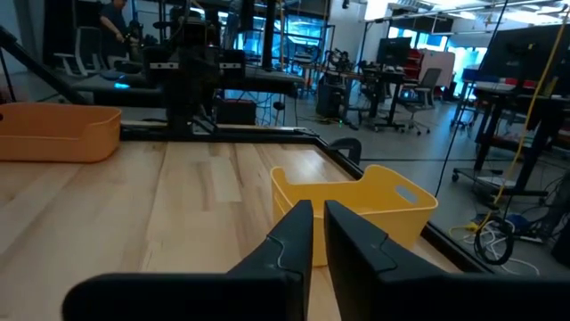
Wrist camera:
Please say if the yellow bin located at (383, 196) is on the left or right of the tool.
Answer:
right
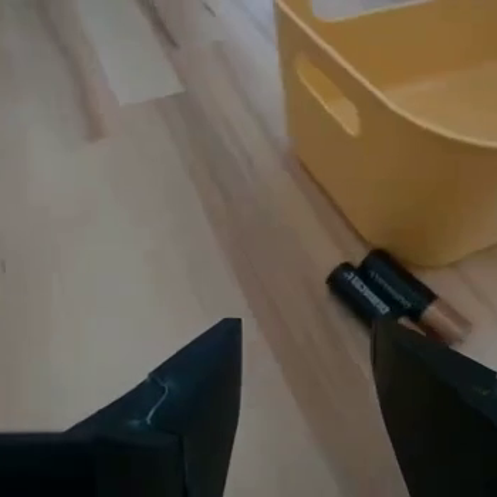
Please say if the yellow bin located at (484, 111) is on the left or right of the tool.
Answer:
right
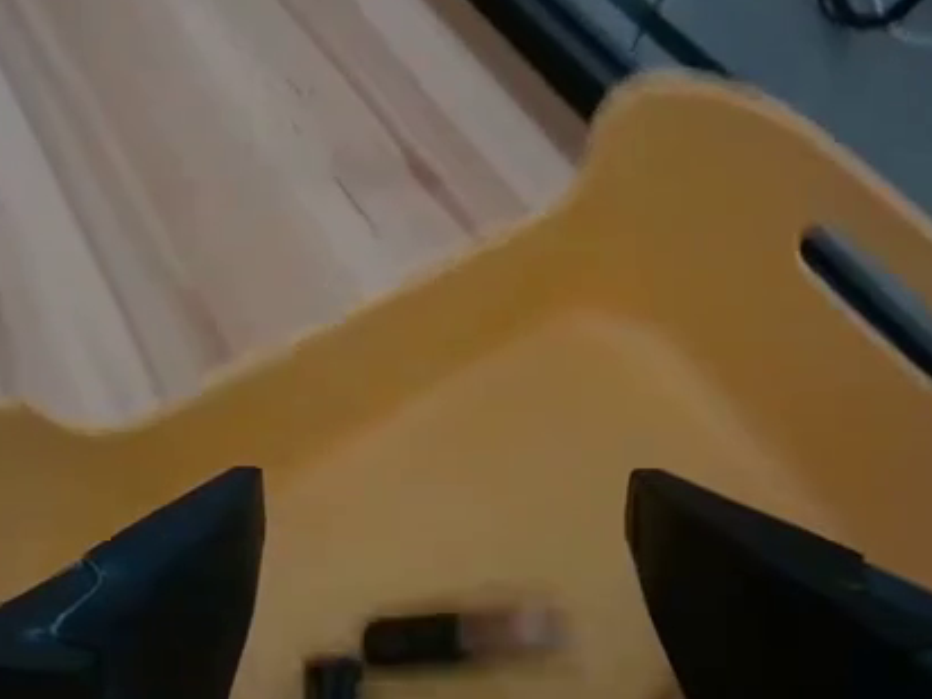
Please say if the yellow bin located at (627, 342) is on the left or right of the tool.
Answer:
right
